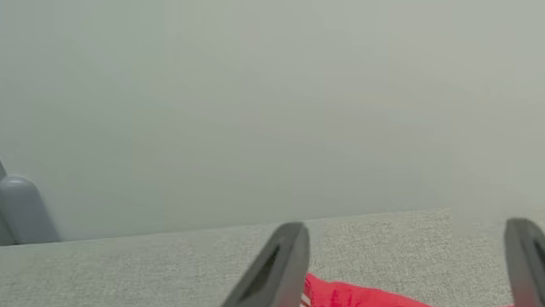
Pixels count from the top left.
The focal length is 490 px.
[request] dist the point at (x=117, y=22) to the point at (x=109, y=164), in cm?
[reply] 18 centimetres
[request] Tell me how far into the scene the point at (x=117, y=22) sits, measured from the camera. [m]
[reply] 0.56 metres
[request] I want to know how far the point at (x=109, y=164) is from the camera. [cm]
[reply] 66 centimetres
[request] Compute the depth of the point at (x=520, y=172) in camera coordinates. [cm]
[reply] 68 centimetres
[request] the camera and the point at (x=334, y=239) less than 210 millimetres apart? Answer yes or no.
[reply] No
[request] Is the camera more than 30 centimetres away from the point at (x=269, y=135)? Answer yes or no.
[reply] Yes
